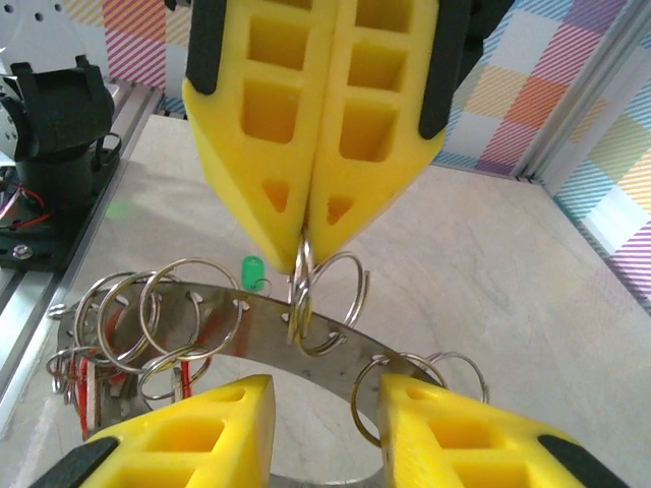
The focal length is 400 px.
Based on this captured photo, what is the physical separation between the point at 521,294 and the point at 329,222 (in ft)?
1.654

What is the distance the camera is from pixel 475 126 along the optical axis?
0.769 meters

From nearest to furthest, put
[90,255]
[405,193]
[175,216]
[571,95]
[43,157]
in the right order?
[43,157], [90,255], [175,216], [405,193], [571,95]

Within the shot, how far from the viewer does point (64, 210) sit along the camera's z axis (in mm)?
396

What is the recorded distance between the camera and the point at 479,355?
0.417m

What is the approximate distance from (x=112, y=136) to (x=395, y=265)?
0.402 metres

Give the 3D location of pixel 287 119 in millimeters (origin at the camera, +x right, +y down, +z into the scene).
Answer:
(-7, -25, 79)

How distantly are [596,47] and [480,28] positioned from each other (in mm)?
764

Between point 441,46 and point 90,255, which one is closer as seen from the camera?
point 441,46

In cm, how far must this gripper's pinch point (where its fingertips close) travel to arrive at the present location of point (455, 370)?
34.0

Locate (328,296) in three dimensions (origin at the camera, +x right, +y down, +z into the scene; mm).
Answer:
(8, 54, 422)

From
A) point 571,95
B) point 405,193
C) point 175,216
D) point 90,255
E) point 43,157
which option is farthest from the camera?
point 571,95

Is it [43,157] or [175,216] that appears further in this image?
[175,216]

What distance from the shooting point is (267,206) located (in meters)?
0.075

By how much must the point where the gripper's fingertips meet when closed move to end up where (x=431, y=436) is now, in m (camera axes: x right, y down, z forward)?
(0.016, -0.004, -0.029)

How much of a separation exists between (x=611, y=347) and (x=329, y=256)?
54.4cm

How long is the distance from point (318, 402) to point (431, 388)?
0.898 feet

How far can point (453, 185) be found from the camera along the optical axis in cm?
67.3

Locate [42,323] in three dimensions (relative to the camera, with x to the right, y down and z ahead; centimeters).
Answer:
(-22.6, 6.4, 32.1)

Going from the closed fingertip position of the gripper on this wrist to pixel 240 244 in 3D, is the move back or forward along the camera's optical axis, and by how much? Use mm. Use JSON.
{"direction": "forward", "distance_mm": 350}

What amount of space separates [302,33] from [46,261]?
37.5cm

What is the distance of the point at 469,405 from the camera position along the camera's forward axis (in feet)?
0.241

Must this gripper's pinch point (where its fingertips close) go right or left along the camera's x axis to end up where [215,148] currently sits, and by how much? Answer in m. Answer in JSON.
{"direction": "left", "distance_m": 0.021}

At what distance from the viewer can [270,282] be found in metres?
0.415

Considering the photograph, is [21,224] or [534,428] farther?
[21,224]

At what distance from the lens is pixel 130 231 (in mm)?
416

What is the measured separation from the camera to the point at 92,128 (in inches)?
13.96
